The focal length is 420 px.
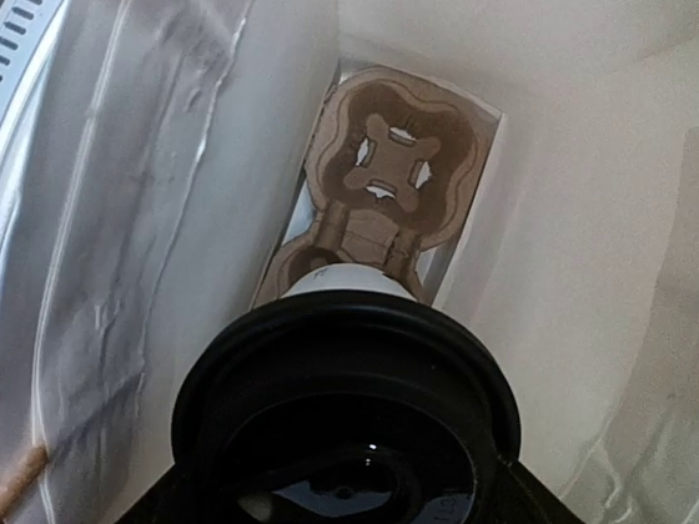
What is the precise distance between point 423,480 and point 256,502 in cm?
3.5

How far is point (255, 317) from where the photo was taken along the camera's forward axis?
0.086 m

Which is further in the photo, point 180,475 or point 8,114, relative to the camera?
point 8,114

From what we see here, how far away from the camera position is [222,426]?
7.5 centimetres

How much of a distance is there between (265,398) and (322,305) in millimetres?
22

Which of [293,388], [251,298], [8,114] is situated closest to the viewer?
[293,388]

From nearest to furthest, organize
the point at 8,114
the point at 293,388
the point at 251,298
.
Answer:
the point at 293,388
the point at 8,114
the point at 251,298

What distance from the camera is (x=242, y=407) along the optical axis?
75mm

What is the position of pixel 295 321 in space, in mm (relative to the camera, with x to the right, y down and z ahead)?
(-11, 12, 85)

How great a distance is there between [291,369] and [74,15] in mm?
265

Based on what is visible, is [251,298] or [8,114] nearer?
[8,114]

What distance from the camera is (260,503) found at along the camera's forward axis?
0.079 meters

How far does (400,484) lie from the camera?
7.6 cm

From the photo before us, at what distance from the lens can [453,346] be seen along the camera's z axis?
0.087m

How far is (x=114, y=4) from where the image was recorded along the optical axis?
0.204m

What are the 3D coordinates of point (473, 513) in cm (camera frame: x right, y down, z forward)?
(2.6, 5.2, 7.5)

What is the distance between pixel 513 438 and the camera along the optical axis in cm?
8.8

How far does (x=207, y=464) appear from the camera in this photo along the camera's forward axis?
0.251 feet

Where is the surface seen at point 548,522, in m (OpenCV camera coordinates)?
(0.034, 0.044, 0.057)

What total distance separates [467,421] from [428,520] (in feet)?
0.084

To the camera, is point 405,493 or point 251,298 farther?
point 251,298

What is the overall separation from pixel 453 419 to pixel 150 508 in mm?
59
